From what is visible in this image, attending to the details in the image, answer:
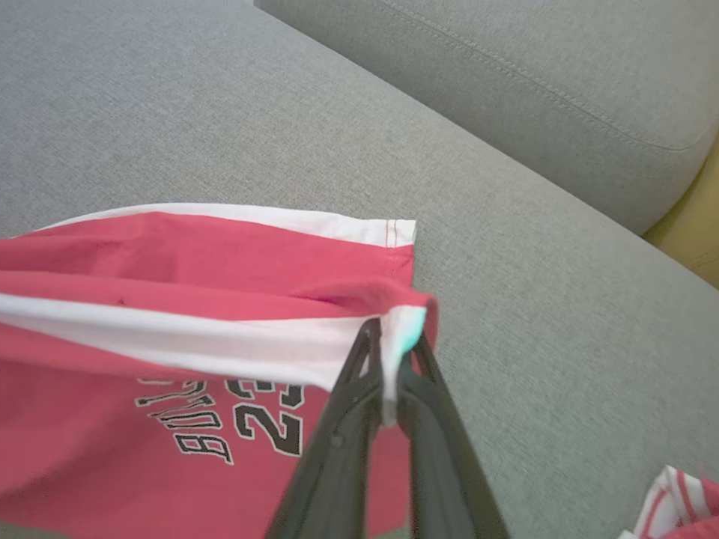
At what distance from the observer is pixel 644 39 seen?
373 millimetres

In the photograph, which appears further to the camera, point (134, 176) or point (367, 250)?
point (134, 176)

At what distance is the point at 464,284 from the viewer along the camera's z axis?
9.12 inches

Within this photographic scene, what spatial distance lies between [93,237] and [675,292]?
0.375 metres

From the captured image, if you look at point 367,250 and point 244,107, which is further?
point 244,107

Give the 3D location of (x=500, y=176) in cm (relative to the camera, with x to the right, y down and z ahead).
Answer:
(10.8, -7.1, 28.1)

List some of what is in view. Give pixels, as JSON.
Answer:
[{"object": "garment", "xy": [91, 397]}]

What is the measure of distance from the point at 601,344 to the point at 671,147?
10.45 inches

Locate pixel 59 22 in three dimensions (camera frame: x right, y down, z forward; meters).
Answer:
(-0.254, -0.210, 0.332)

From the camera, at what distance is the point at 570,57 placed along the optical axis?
0.365m

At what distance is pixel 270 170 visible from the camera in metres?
0.264

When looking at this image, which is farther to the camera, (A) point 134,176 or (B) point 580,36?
(B) point 580,36

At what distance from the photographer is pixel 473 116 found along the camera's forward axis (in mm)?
403

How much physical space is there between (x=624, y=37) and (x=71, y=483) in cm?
56.5

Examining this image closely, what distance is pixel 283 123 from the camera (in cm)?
28.5

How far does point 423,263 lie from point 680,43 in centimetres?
41.3

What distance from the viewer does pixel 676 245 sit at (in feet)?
1.272

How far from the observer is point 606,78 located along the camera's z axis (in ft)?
1.175
